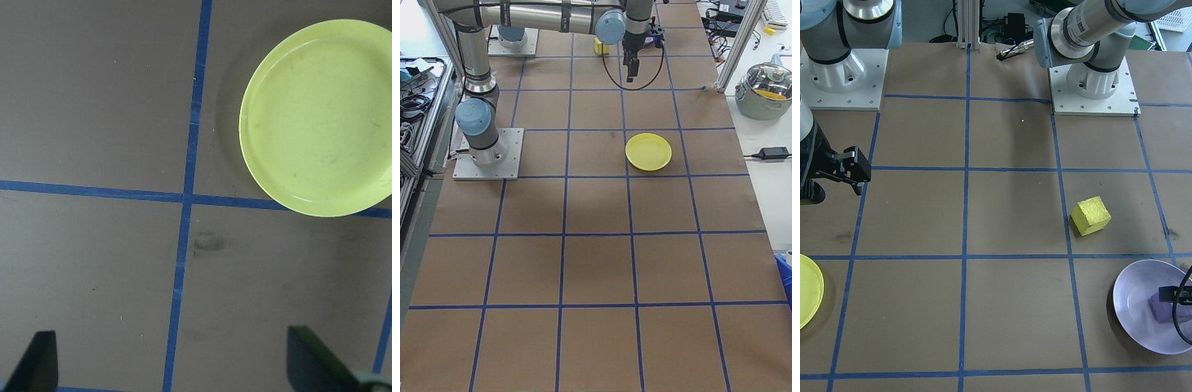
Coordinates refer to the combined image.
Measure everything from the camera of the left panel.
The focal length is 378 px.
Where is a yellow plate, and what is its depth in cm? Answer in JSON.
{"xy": [322, 131], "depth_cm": 37.4}
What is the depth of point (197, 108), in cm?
37.4
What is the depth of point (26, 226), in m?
0.401
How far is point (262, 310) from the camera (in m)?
0.417
